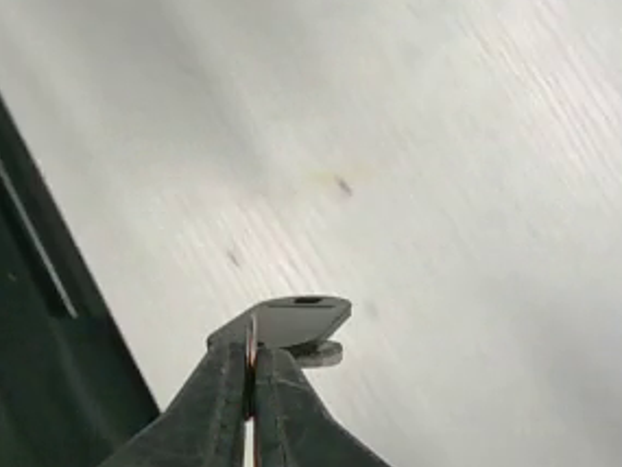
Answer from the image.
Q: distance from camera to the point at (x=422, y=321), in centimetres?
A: 30.8 cm from the camera.
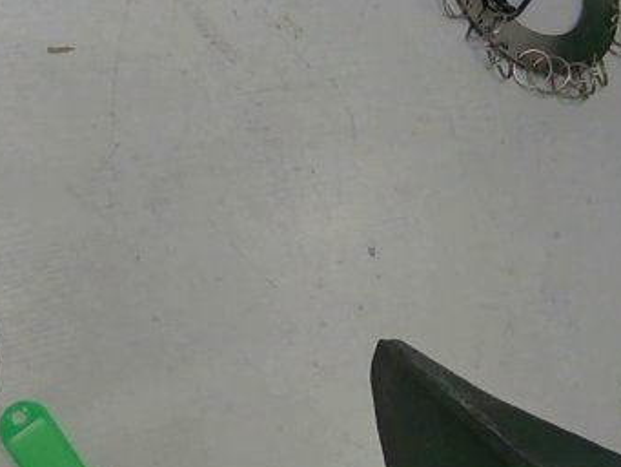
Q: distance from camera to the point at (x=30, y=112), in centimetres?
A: 31.0 cm from the camera.
